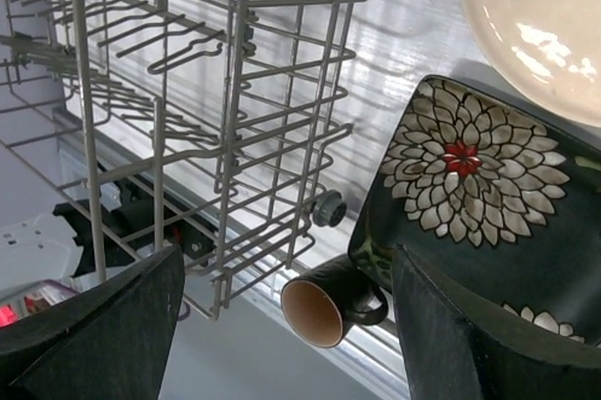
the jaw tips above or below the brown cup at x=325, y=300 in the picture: above
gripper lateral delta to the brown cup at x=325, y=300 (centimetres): 2.5 right
